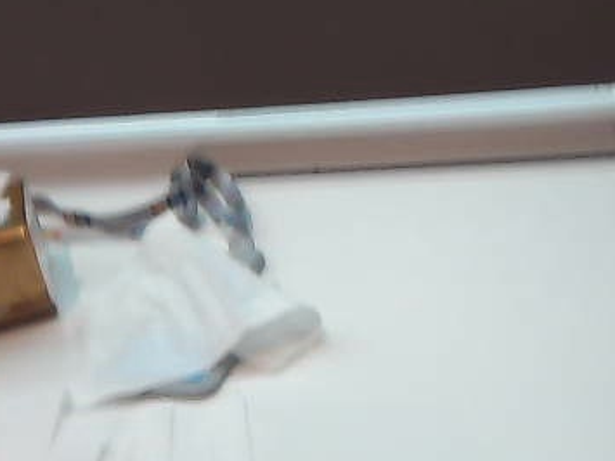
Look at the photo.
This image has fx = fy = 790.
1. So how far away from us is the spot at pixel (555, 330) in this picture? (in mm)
I'd say 398mm.
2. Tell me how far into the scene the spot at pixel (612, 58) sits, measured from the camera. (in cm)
The camera is 68.0cm from the spot at pixel (612, 58).
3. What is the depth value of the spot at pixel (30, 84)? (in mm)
It's roughly 797mm from the lens.
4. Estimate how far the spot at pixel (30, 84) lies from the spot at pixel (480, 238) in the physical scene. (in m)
About 0.494m apart.
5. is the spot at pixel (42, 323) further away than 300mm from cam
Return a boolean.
true
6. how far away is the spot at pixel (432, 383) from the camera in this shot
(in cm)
Somewhere near 37.4cm.
